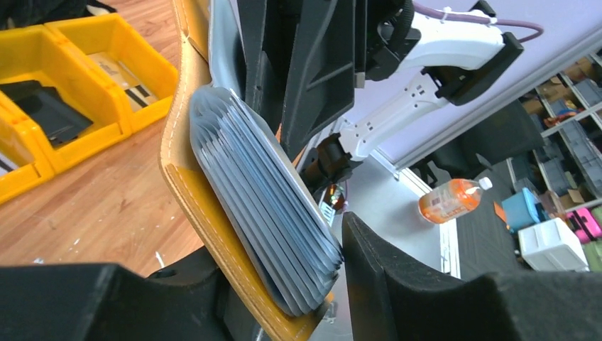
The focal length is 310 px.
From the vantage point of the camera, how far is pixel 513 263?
3.225 metres

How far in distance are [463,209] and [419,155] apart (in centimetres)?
19.5

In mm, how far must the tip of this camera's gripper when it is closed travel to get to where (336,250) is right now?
58

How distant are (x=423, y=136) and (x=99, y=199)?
79.4 centimetres

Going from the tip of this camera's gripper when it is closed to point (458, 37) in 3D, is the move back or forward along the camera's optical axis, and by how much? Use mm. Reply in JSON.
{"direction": "forward", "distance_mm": 203}

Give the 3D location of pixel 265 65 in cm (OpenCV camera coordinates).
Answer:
(-1.9, -4.9, 13.9)

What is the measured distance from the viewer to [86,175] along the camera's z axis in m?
0.437

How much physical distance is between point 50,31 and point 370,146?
1.730 ft

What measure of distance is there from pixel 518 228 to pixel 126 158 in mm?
4208

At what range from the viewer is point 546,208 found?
3828mm

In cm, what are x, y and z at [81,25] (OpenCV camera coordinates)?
(-35.2, -23.2, 47.3)

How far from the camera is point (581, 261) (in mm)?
3043

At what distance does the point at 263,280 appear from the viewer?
8.8cm

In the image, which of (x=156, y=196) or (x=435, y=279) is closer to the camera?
(x=435, y=279)

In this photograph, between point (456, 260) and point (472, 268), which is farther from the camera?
point (472, 268)

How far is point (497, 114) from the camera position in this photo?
96.88 inches

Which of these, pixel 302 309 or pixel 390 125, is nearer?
pixel 302 309

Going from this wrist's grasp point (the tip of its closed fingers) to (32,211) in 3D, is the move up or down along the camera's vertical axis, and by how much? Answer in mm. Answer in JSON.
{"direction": "down", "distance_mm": 29}

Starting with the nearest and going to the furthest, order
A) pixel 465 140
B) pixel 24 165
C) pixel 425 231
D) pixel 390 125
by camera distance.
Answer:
pixel 24 165 → pixel 390 125 → pixel 425 231 → pixel 465 140

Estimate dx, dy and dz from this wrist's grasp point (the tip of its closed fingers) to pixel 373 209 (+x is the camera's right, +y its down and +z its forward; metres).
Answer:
(0.174, 0.074, 0.651)

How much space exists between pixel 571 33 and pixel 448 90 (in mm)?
408

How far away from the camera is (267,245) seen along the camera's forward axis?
86mm

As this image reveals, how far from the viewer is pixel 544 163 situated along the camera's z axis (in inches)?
171.20

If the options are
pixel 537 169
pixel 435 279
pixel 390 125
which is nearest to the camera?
pixel 435 279

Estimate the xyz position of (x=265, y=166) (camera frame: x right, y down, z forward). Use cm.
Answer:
(-1.2, -0.2, 8.8)

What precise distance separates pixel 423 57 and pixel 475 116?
54.6cm

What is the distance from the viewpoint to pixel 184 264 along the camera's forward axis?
7.8 cm
